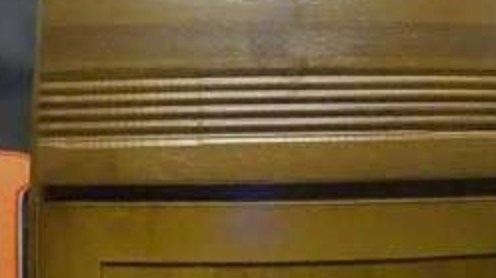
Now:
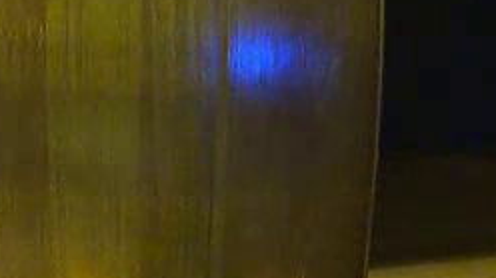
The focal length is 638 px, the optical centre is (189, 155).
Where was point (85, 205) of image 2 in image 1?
out of view
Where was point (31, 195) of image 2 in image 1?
out of view
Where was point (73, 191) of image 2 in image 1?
out of view
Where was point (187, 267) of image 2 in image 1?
out of view
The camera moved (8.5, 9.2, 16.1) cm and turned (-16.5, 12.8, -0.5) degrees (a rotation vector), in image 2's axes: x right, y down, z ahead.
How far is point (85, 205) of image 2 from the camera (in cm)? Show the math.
Match in image 1: out of view, so can't triangulate
Estimated depth: about 13.8 cm
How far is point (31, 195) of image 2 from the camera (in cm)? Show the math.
Match in image 1: out of view, so can't triangulate
Estimated depth: about 13.7 cm
